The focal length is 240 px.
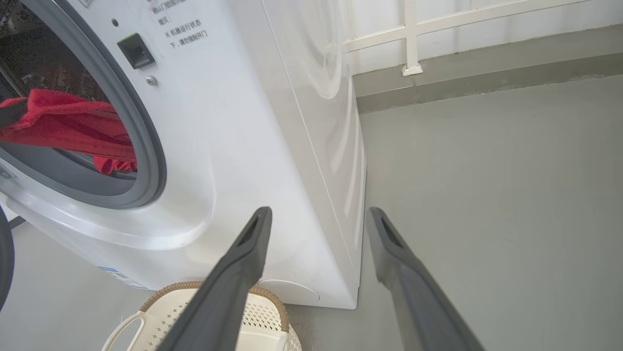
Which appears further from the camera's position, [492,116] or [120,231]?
[492,116]

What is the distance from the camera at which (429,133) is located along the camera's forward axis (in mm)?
739

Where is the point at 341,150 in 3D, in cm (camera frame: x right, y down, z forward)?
(4.9, -3.8, 39.3)

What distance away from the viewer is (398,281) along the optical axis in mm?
70

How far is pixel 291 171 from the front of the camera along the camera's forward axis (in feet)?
0.701

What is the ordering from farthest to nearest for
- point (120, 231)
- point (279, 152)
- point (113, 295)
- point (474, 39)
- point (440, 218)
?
1. point (474, 39)
2. point (113, 295)
3. point (440, 218)
4. point (120, 231)
5. point (279, 152)

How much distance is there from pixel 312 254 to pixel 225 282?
0.825 ft

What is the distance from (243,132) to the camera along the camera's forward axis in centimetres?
19.3

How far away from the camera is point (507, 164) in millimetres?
571

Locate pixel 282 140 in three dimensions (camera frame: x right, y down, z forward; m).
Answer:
(-0.024, -0.027, 0.193)

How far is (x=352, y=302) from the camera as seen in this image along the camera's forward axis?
1.307 ft

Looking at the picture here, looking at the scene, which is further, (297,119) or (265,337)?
(265,337)

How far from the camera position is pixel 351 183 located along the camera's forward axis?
1.477ft

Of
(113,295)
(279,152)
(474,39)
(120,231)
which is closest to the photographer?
(279,152)

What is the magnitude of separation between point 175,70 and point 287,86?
8.4cm

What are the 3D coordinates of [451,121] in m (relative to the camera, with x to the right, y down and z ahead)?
(0.440, -0.165, 0.749)

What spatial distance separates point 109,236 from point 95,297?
1.455 feet

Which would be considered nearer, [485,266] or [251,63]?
[251,63]

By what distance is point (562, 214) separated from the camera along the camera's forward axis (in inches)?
17.53

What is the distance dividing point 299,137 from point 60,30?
8.29 inches

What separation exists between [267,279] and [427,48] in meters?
1.031

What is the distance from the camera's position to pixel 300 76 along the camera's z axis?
0.758ft

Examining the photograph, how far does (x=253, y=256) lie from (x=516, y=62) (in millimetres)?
1056
